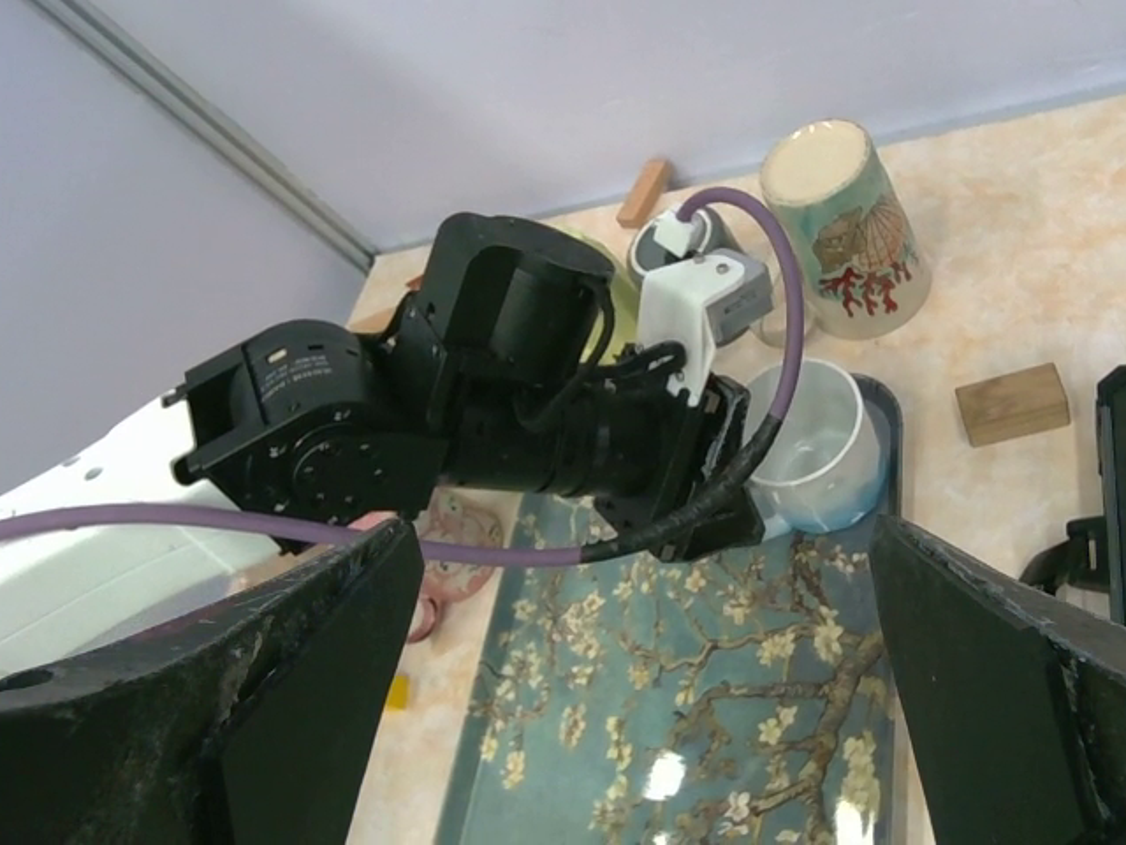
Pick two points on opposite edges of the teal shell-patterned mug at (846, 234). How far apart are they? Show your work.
Real size: about 15.8 cm
Opposite edges: (803, 127), (887, 332)
Size in pixels = sqrt((887 - 803)^2 + (332 - 127)^2) = 222 px
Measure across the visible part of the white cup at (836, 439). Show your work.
Real size: about 9.6 cm
Opposite edges: (796, 529), (859, 391)
Size in pixels = sqrt((859 - 796)^2 + (529 - 391)^2) = 152 px
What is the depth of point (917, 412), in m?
0.523
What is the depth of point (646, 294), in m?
0.372
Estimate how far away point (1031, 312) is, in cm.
51.8
